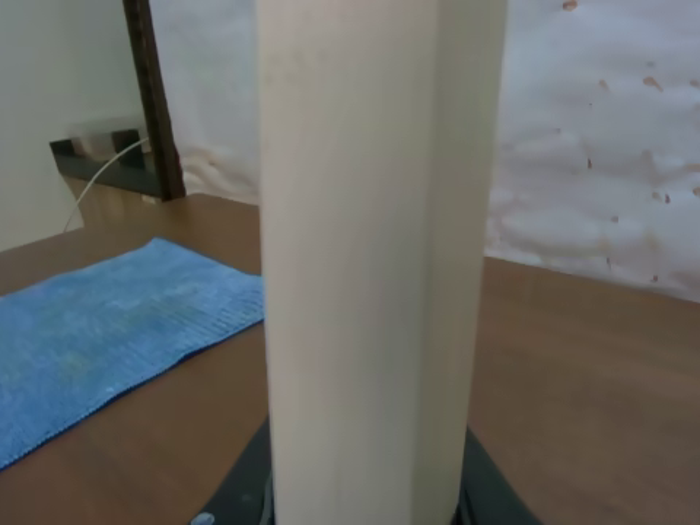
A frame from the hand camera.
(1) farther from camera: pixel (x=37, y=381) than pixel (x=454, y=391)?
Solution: yes
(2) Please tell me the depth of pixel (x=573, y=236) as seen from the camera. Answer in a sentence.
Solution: It's 46.9cm away.
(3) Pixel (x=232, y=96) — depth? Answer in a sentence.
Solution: I'd say 76.7cm.
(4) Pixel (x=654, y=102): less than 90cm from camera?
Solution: yes
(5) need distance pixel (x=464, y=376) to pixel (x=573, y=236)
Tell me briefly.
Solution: Approximately 45.7cm.
